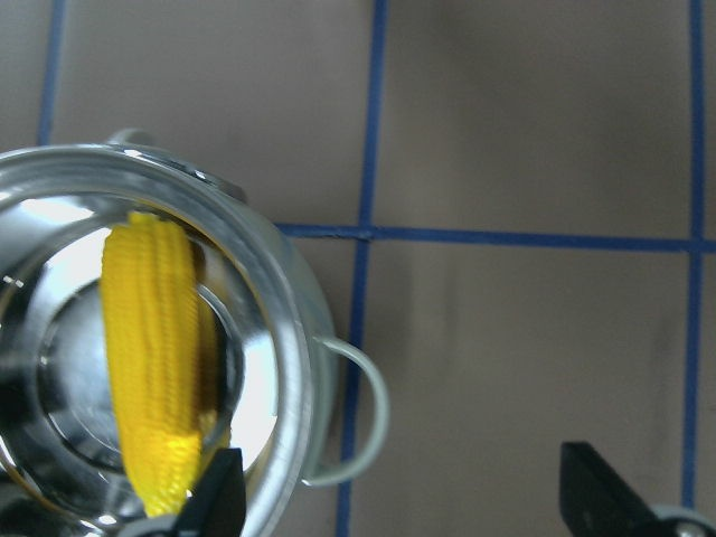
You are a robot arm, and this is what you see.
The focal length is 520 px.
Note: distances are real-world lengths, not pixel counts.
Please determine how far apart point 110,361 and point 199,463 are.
7.6 cm
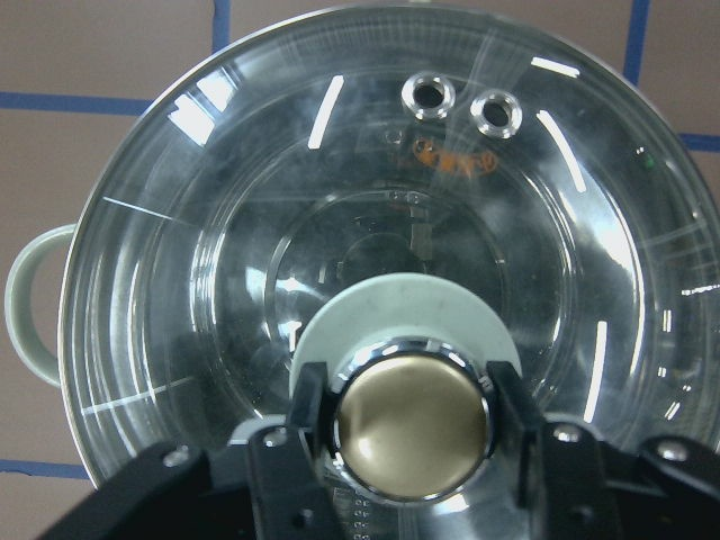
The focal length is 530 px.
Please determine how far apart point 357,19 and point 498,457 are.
14.8 cm
